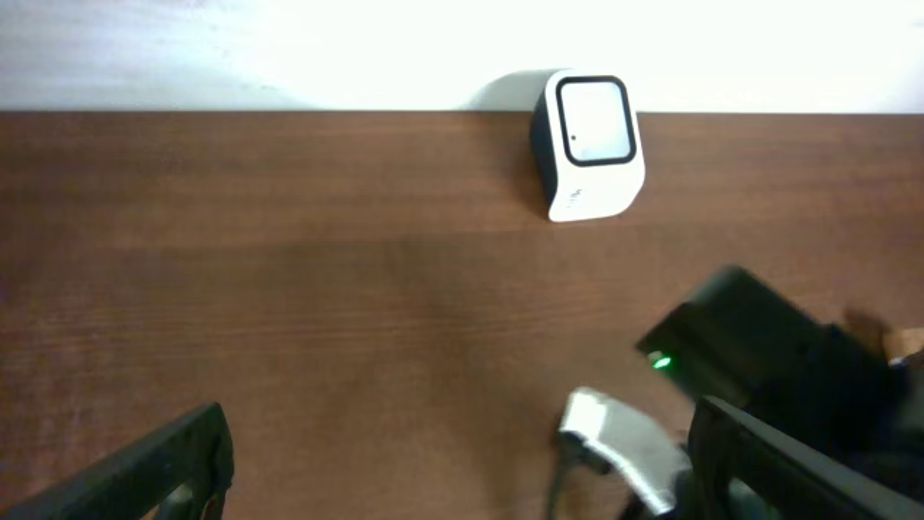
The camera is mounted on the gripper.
Prompt: How long does the white barcode scanner @ x=585, y=139 measure from end to end? I need it in m. Tell me briefly.
Response: close to 0.147 metres

Prompt: Planning a pinch grasp on the white barcode scanner @ x=585, y=139: how wide is it? I need it in m. Tell me briefly.
Response: About 0.103 metres across.

Prompt: Find the distance between the white barcode scanner @ x=585, y=139 and the camera. I need it in m. Tell me briefly.
Response: I'd estimate 0.442 metres.

